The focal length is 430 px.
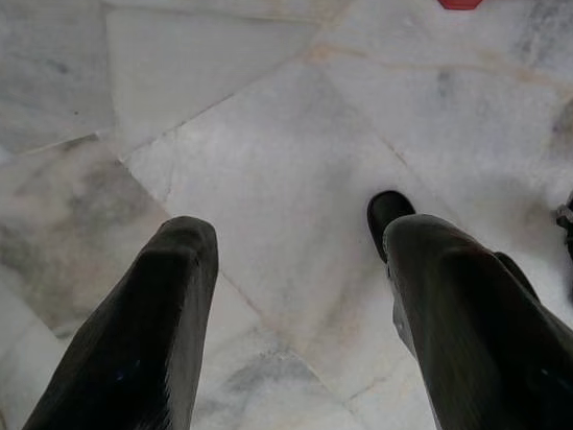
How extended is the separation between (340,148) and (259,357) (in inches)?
14.06

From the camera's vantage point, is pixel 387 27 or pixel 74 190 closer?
pixel 387 27

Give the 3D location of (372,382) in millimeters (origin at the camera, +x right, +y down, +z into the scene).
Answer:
(135, 264, 674)

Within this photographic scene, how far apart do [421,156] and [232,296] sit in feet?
1.194

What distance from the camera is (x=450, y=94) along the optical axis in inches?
24.19

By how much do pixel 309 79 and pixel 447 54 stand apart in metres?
0.200

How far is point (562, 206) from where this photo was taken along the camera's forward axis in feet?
2.024

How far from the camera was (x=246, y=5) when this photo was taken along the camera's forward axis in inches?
24.83

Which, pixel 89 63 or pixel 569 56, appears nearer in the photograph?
pixel 569 56

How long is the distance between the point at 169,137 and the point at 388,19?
0.373m

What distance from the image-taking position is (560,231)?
0.621 m

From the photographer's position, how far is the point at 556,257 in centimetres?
62.6

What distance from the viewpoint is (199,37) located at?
0.643m

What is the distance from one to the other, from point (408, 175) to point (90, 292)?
55.5 cm

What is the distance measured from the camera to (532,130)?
2.001 ft

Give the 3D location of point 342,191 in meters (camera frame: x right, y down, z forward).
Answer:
(0.085, -0.035, 0.646)

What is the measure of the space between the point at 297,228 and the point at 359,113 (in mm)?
196

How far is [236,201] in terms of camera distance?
665mm

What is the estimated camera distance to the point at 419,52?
0.612 metres

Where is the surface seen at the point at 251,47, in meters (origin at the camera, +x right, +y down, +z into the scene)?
(-0.053, -0.253, 0.636)
